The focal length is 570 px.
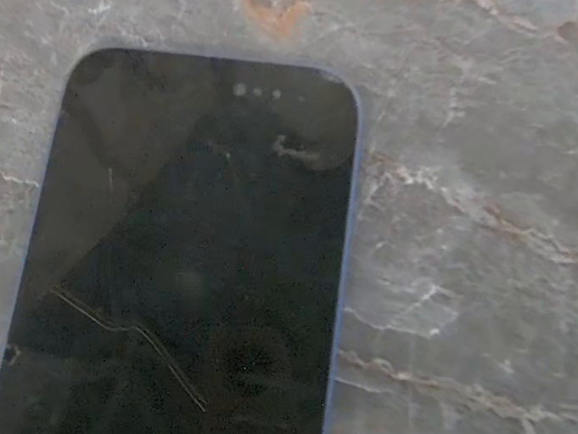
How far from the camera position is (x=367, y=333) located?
13.6 centimetres

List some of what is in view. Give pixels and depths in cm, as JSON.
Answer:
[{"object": "phone", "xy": [179, 367], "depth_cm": 12.1}]

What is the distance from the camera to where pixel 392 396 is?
0.132 meters

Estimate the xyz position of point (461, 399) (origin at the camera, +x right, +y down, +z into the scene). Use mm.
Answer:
(34, 36, 134)

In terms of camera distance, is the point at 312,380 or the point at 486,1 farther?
the point at 486,1

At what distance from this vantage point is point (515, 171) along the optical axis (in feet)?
0.486

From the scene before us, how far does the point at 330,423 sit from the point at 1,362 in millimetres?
76

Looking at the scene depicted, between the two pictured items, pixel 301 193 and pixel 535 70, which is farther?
pixel 535 70

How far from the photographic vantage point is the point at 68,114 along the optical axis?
0.432 feet

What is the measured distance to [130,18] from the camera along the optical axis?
0.494 ft

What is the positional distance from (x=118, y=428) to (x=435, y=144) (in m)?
0.095

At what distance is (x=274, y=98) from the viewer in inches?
5.37

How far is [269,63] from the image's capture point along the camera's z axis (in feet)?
0.453

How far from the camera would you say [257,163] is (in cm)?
13.3

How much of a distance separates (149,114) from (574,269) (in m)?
0.098

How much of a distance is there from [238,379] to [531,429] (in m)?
0.061

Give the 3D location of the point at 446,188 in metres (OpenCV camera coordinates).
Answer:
(0.034, -0.006, 0.146)

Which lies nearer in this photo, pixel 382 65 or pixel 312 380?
pixel 312 380
